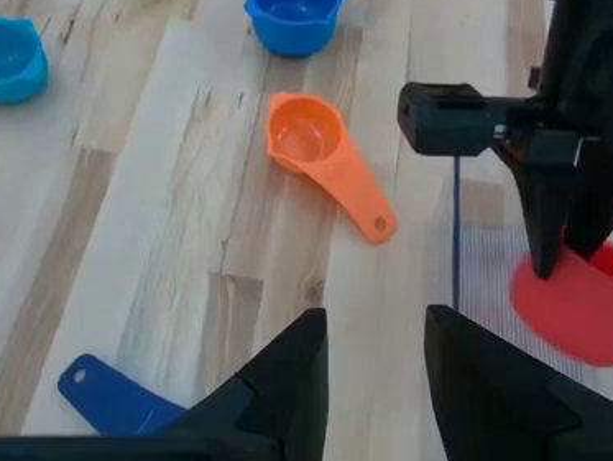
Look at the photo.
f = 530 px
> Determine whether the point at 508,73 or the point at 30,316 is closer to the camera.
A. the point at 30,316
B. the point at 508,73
A. the point at 30,316
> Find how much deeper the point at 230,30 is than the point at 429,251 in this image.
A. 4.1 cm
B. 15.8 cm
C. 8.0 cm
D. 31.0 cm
C. 8.0 cm
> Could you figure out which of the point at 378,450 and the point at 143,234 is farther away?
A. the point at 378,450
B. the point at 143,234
B. the point at 143,234
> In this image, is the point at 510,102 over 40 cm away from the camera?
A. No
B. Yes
A. No
